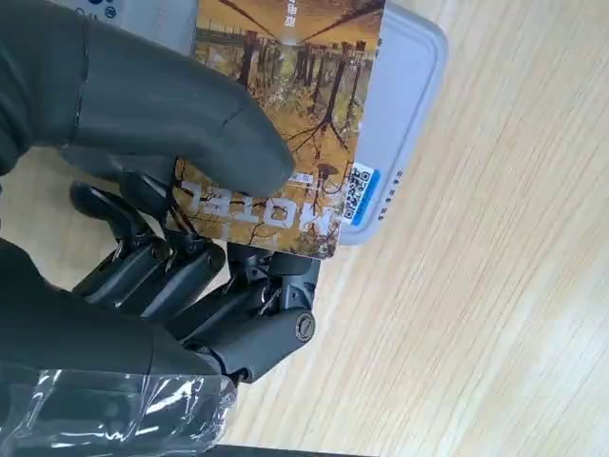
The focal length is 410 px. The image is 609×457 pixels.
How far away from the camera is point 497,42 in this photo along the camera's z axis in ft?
0.49

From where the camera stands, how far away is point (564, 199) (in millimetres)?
180

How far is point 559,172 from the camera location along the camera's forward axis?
175 mm

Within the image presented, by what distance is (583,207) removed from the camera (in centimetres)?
18.3

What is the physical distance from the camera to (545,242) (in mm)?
185

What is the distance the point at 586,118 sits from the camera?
170 millimetres

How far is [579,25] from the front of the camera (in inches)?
6.15

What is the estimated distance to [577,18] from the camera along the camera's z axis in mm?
155
